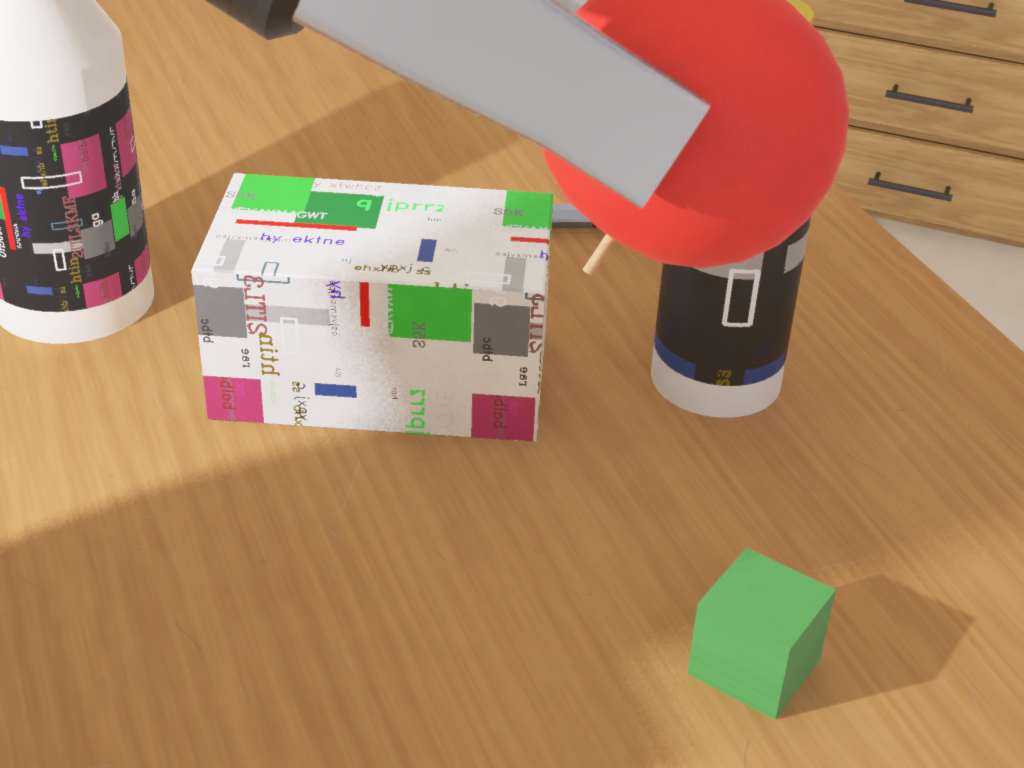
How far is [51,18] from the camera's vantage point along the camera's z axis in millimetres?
532

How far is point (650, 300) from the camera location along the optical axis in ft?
2.091

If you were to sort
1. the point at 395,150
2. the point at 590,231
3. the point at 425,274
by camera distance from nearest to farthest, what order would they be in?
the point at 425,274 → the point at 590,231 → the point at 395,150

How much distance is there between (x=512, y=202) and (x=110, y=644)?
0.713 feet

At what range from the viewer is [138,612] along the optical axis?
48.2 centimetres

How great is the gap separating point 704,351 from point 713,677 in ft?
0.460

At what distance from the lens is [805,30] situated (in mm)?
303

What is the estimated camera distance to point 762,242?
1.022 ft

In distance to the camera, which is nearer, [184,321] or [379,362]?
[379,362]

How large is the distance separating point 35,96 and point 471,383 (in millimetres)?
185

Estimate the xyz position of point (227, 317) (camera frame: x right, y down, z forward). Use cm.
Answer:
(-10.1, -2.3, 53.3)

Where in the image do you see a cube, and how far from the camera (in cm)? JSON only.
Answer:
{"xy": [760, 632], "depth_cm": 44.2}

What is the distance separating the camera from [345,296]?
524 mm

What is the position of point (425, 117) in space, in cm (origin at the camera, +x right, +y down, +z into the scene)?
(-4.4, -13.5, 76.6)

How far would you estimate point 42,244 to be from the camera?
1.871 feet

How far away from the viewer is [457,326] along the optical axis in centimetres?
52.9

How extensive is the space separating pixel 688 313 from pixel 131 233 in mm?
220

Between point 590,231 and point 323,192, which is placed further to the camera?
point 590,231
